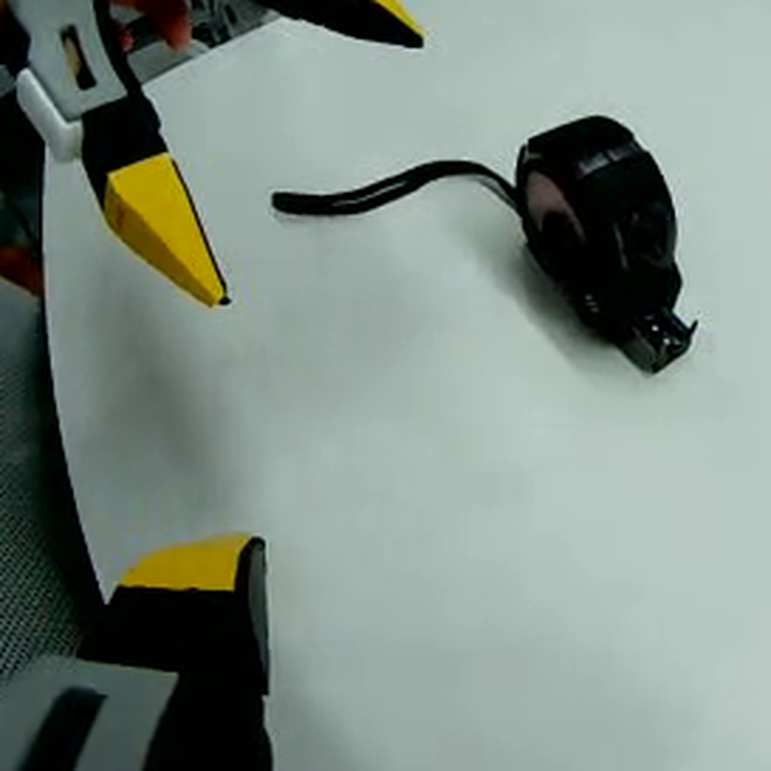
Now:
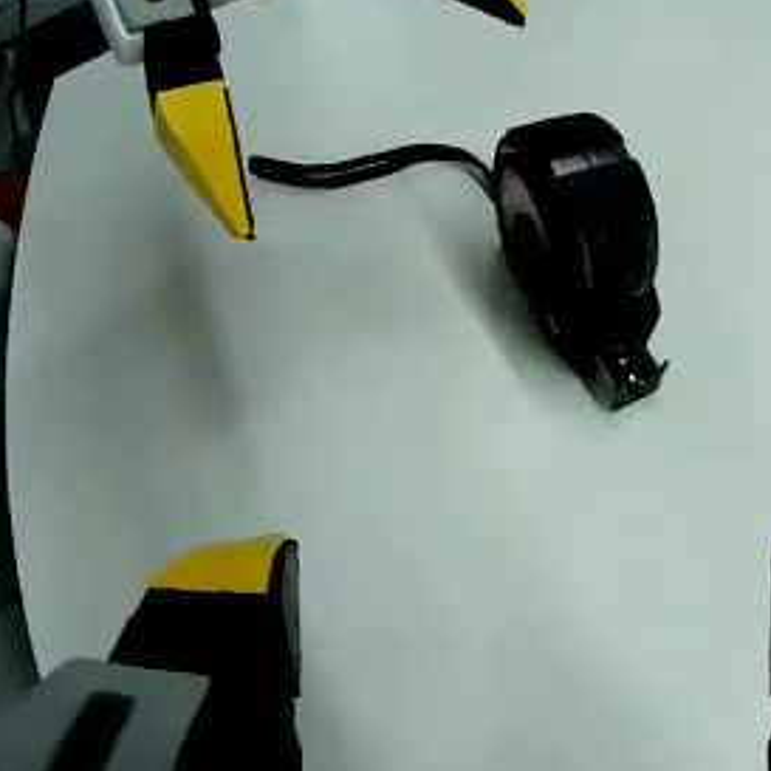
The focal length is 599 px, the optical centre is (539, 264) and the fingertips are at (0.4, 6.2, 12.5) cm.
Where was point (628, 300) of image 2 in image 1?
[655, 272]
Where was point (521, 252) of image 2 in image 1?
[551, 246]
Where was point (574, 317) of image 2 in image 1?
[609, 296]
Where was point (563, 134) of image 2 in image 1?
[582, 136]
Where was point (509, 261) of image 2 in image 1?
[537, 256]
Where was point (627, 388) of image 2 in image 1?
[664, 350]
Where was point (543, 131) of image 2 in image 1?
[563, 135]
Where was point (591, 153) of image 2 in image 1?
[609, 150]
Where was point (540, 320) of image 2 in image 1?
[577, 303]
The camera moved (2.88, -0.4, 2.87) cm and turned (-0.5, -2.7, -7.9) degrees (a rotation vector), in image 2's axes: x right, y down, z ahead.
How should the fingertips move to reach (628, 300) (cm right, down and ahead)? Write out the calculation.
Same point in image 1: (655, 272)
Lens distortion: small
With the camera's turn undone = (655, 272) rotated by (0.5, 2.7, 7.9) degrees = (683, 285)
Disparity in x = 683 - 628 = 55 px
Pixels from centre = 683 - 539 = 144 px
Depth = (focal length · move right - pixels from centre · move ahead) / disparity = (599 · 2.88 - 144 · 2.87) / 55 = (1725.12 - 413.28) / 55 = 1311.84 / 55 = 23.9 cm
Right of the camera = (x - centre x) · depth / focal length = (628 - 539) · 23.9 / 599 = 3.6 cm
Down from the camera = (y - centre y) · depth / focal length = (300 - 264) · 23.9 / 599 = 1.4 cm
Offset = (right, down, depth) - fingertips = (3.6, 1.4, 23.9) - (0.4, 6.2, 12.5) = (3.2, -4.8, 11.4) cm
If I closed now, would that point be between the fingertips? no
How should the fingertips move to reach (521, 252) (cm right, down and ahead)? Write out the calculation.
Same point in image 1: (551, 246)
Lens distortion: small
With the camera's turn undone = (551, 246) rotated by (0.5, 2.7, 7.9) degrees = (582, 245)
Disparity in x = 582 - 521 = 61 px
Pixels from centre = 582 - 539 = 43 px
Depth = (focal length · move right - pixels from centre · move ahead) / disparity = (599 · 2.88 - 43 · 2.87) / 61 = (1725.12 - 123.41) / 61 = 1601.71 / 61 = 26.3 cm
Right of the camera = (x - centre x) · depth / focal length = (521 - 539) · 26.3 / 599 = -0.8 cm
Down from the camera = (y - centre y) · depth / focal length = (252 - 264) · 26.3 / 599 = -0.5 cm
Offset = (right, down, depth) - fingertips = (-0.8, -0.5, 26.3) - (0.4, 6.2, 12.5) = (-1.2, -6.7, 13.8) cm
If I closed now, would that point be between the fingertips? no
